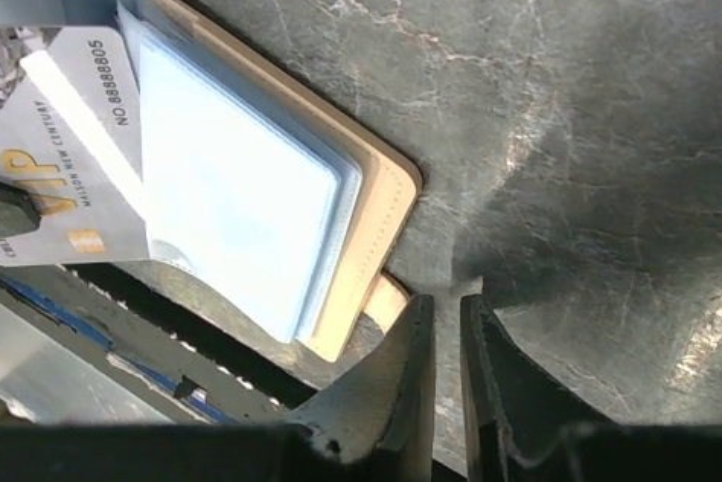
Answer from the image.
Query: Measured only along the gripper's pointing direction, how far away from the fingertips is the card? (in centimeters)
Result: Approx. 3.4 cm.
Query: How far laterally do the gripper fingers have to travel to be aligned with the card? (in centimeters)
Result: 10.0 cm left.
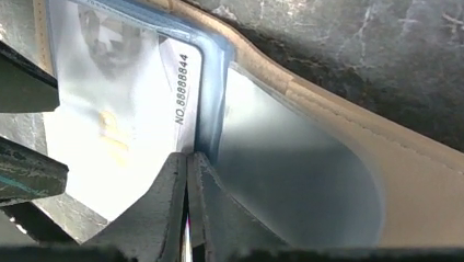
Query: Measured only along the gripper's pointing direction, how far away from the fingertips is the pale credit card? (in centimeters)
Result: Approx. 1.4 cm.
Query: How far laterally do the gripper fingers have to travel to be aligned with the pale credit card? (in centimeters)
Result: 2.2 cm left.
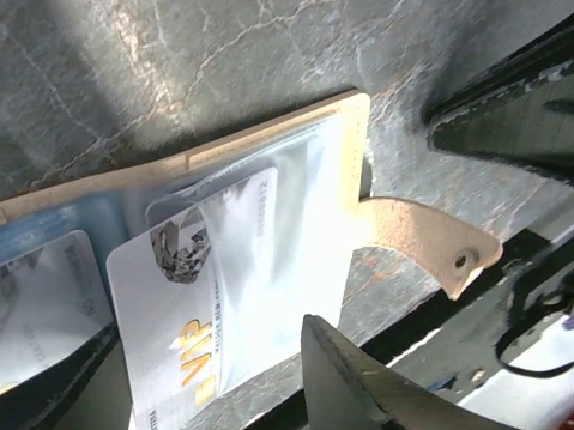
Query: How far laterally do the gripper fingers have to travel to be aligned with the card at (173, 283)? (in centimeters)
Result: 1.2 cm left.
